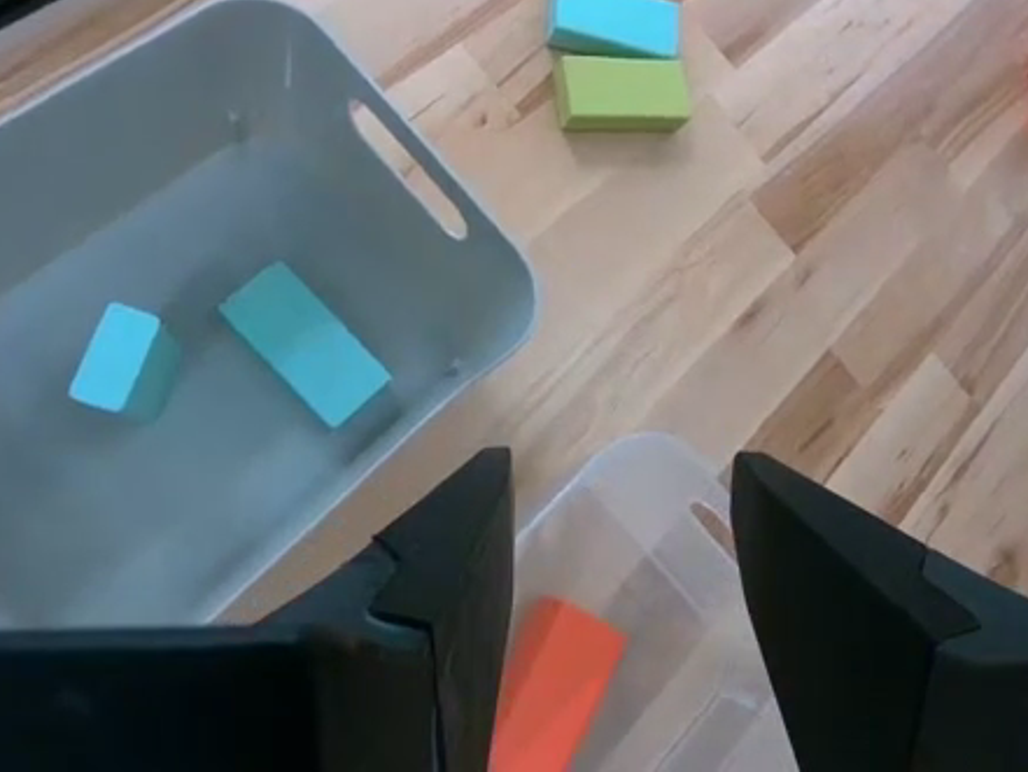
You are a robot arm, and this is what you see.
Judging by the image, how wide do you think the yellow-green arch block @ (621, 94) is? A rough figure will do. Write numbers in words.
Three centimetres.

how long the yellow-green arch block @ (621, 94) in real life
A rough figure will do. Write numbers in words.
Six centimetres.

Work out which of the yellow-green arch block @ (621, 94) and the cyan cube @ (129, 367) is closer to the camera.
The cyan cube.

